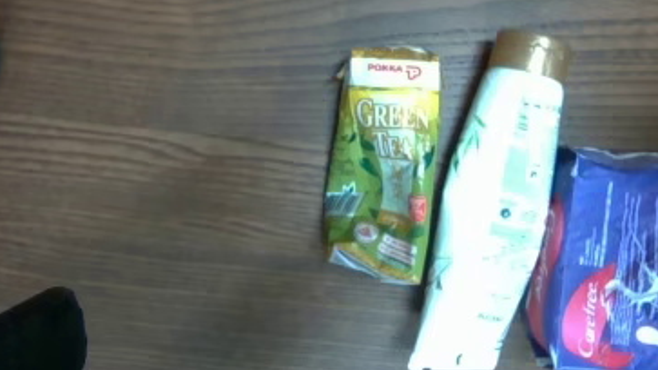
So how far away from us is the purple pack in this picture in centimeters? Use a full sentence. The z-distance from the camera to the purple pack is 33.3 cm.
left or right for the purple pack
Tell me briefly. The purple pack is positioned to the gripper's right.
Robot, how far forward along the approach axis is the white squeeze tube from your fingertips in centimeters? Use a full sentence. The forward offset of the white squeeze tube from the gripper's fingertips along the gripper's axis is 22.3 cm.
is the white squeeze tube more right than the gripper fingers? yes
